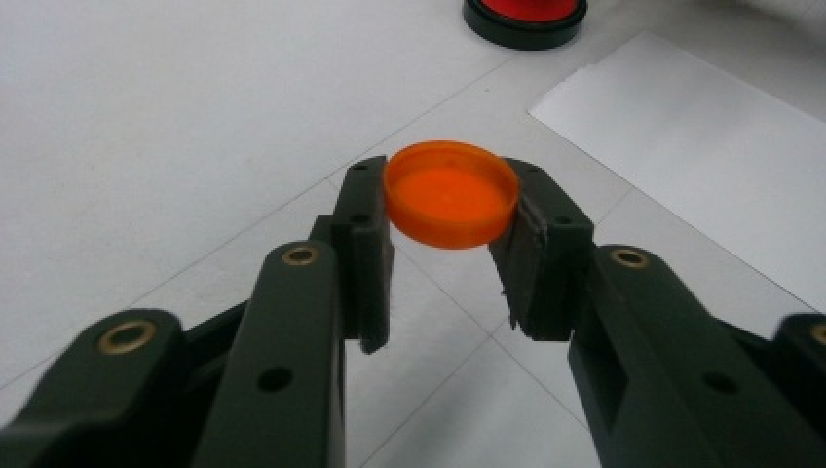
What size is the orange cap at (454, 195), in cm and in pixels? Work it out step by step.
True size ≈ 3.1 cm
Edges: (386, 195), (517, 195)
Size in pixels = 517 - 386 = 131 px
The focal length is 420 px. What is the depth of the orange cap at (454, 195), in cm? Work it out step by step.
Distance from the camera = focal length * true size / size in pixels = 420 * 3.1 / 131 = 9.9 cm
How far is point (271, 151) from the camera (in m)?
0.185
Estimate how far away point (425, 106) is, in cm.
20.4
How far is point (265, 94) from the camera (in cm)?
20.4
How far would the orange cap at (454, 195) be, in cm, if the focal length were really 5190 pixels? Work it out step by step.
Distance from the camera = focal length * true size / size in pixels = 5190 * 3.1 / 131 = 122.8 cm
